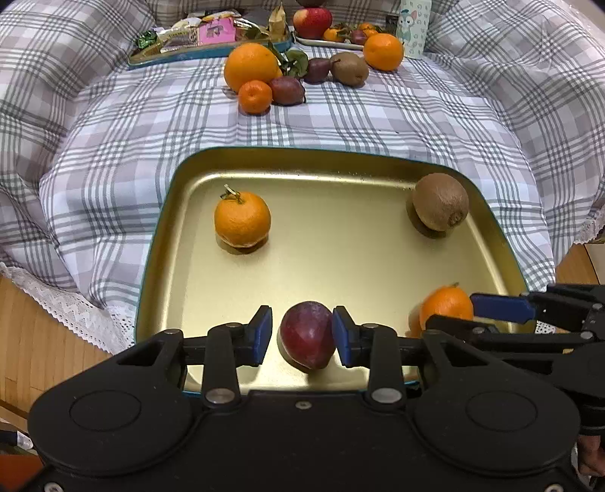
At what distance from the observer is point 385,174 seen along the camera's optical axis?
28.0cm

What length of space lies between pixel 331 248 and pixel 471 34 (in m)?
0.535

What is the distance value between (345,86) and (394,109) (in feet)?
0.260

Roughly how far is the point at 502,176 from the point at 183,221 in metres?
0.377

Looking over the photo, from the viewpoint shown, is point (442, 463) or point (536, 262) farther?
point (536, 262)

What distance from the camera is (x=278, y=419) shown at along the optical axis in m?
0.053

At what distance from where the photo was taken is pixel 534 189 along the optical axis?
11.60 inches

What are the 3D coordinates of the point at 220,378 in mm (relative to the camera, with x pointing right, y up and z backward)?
(-22, -35, -67)

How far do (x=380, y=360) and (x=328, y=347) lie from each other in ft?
0.260

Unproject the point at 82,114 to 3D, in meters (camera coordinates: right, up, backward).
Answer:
(-0.345, 0.205, -0.299)

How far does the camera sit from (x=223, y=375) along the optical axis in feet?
0.224

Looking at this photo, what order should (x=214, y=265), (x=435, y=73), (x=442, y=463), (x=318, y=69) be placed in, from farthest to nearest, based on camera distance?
1. (x=435, y=73)
2. (x=318, y=69)
3. (x=214, y=265)
4. (x=442, y=463)

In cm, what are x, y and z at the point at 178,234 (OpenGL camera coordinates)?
(-10.8, 1.1, -22.3)

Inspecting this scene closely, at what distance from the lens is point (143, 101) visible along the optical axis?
0.312m

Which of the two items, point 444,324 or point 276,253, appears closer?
point 444,324

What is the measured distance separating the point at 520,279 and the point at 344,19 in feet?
2.056

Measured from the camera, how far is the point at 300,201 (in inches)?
10.31

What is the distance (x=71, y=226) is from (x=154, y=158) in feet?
0.424

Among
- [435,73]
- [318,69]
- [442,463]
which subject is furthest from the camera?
[435,73]

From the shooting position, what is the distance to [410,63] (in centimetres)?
43.6

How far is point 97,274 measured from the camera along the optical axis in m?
0.230

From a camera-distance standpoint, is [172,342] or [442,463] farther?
[172,342]

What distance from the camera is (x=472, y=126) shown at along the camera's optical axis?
1.103ft
